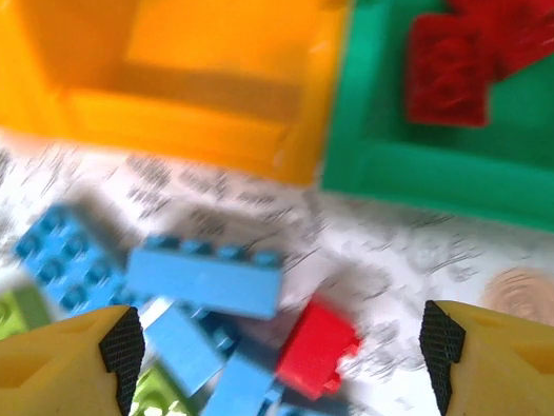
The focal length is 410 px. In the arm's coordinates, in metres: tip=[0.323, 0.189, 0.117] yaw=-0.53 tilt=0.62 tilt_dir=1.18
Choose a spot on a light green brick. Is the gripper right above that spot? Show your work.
Light green brick: pixel (17, 311)
Where the gripper would land: (301, 279)
Offset right in the picture ≈ -0.129 m
Offset up in the picture ≈ -0.012 m
Picture right, in the arm's axes = (cos(yaw), sin(yaw)) = (cos(-0.53), sin(-0.53)) = (0.863, -0.506)
Picture up, in the arm's axes = (-sin(yaw), cos(yaw)) = (0.506, 0.863)
Move = offset right · picture right + offset up · picture up = -0.129 · (0.863, -0.506) + (-0.012) · (0.506, 0.863) = (-0.117, 0.055) m
New position = tip + move = (0.323, 0.189) + (-0.117, 0.055) = (0.206, 0.244) m
Length of the move = √((-0.117)² + 0.055²) = 0.129 m
Lined up (within 0.02 m)? 0.129 ≥ 0.02, so no
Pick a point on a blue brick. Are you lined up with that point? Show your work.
Blue brick: pixel (221, 279)
Where the gripper would land: (301, 279)
Offset right in the picture ≈ -0.031 m
Offset up in the picture ≈ 0.003 m
Picture right, in the arm's axes = (cos(yaw), sin(yaw)) = (cos(-0.53), sin(-0.53)) = (0.863, -0.506)
Picture up, in the arm's axes = (-sin(yaw), cos(yaw)) = (0.506, 0.863)
Move = offset right · picture right + offset up · picture up = -0.031 · (0.863, -0.506) + 0.003 · (0.506, 0.863) = (-0.025, 0.018) m
New position = tip + move = (0.323, 0.189) + (-0.025, 0.018) = (0.298, 0.207) m
Length of the move = √((-0.025)² + 0.018²) = 0.031 m
Lined up (within 0.02 m)? 0.031 ≥ 0.02, so no
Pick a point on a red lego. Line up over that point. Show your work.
Red lego: pixel (323, 337)
Where the gripper would land: (301, 279)
Offset right in the picture ≈ 0.009 m
Offset up in the picture ≈ -0.020 m
Picture right, in the arm's axes = (cos(yaw), sin(yaw)) = (cos(-0.53), sin(-0.53)) = (0.863, -0.506)
Picture up, in the arm's axes = (-sin(yaw), cos(yaw)) = (0.506, 0.863)
Move = offset right · picture right + offset up · picture up = 0.009 · (0.863, -0.506) + (-0.020) · (0.506, 0.863) = (-0.002, -0.022) m
New position = tip + move = (0.323, 0.189) + (-0.002, -0.022) = (0.321, 0.167) m
Length of the move = √((-0.002)² + (-0.022)²) = 0.022 m
Lined up to begin with (within 0.02 m)? 0.022 ≥ 0.02, so no
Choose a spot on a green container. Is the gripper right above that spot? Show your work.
Green container: pixel (534, 169)
Where the gripper would land: (301, 279)
Offset right in the picture ≈ 0.087 m
Offset up in the picture ≈ 0.041 m
Picture right, in the arm's axes = (cos(yaw), sin(yaw)) = (cos(-0.53), sin(-0.53)) = (0.863, -0.506)
Picture up, in the arm's axes = (-sin(yaw), cos(yaw)) = (0.506, 0.863)
Move = offset right · picture right + offset up · picture up = 0.087 · (0.863, -0.506) + 0.041 · (0.506, 0.863) = (0.096, -0.009) m
New position = tip + move = (0.323, 0.189) + (0.096, -0.009) = (0.419, 0.180) m
Length of the move = √(0.096² + (-0.009)²) = 0.096 m
Lined up (within 0.02 m)? 0.096 ≥ 0.02, so no
